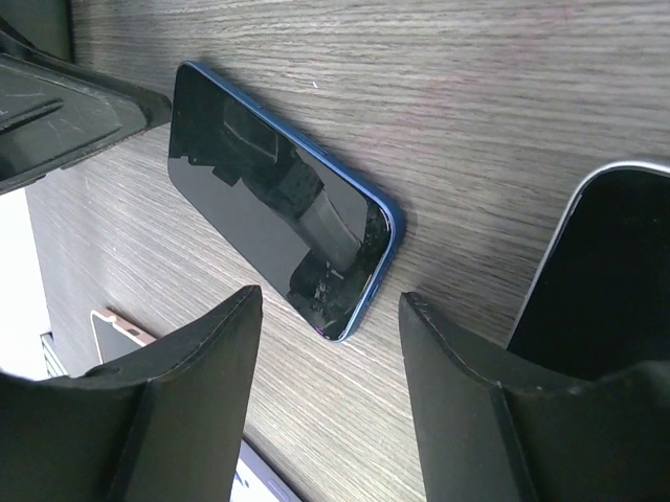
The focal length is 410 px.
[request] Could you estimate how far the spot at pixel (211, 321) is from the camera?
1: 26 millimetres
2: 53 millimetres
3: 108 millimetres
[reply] 3
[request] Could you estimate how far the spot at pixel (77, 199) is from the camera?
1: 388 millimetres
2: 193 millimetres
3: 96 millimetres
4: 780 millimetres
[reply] 1
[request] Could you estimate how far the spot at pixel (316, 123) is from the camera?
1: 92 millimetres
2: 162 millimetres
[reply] 2
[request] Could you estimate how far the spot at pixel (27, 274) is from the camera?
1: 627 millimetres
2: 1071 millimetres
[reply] 1
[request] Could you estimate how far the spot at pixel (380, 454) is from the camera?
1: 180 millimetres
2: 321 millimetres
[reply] 1
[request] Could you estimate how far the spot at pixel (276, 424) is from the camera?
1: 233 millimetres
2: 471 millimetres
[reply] 1
